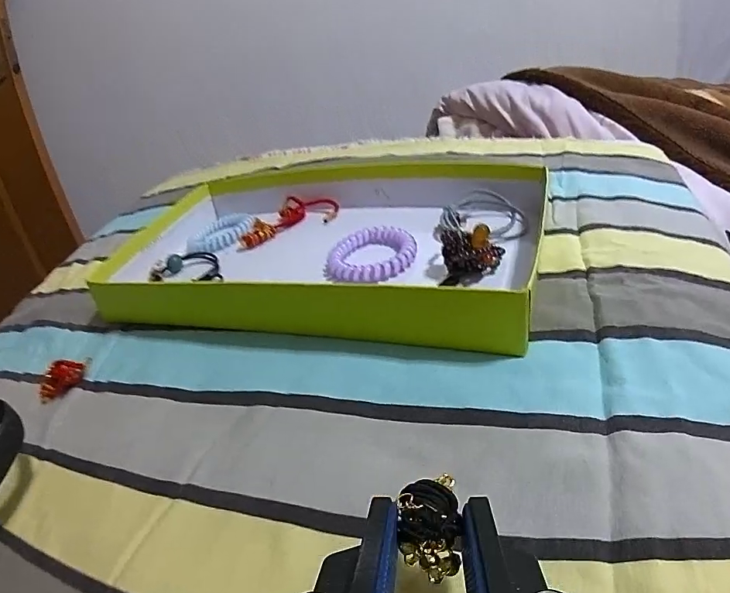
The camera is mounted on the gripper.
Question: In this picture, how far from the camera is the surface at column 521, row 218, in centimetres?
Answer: It's about 29.1 centimetres away.

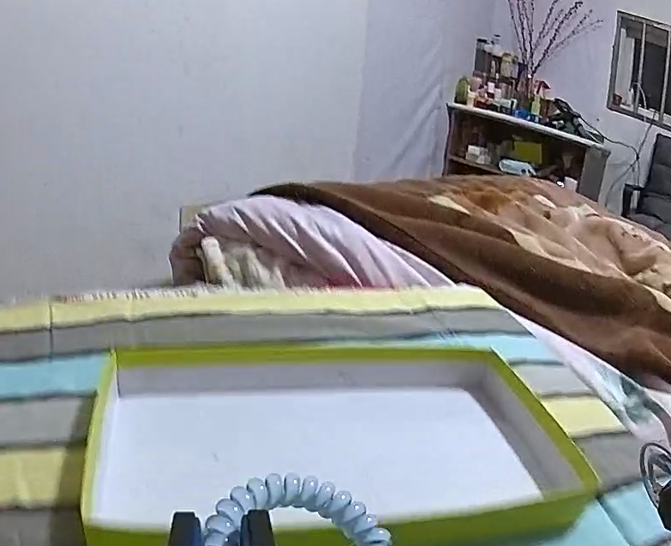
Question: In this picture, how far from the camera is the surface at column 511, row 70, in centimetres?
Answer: It's about 252.2 centimetres away.

